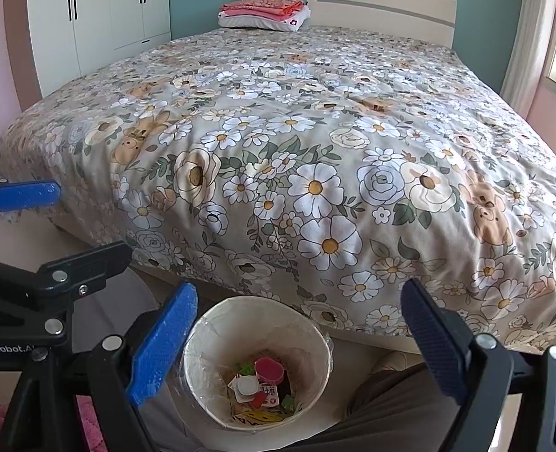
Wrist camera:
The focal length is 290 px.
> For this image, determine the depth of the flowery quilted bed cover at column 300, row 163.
38.6 cm or so.
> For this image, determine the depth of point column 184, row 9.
216.3 cm or so.
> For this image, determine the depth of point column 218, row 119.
48.6 cm or so.
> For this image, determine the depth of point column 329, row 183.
36.8 cm or so.
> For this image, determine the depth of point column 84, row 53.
157.2 cm or so.
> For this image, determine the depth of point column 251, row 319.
56.8 cm or so.
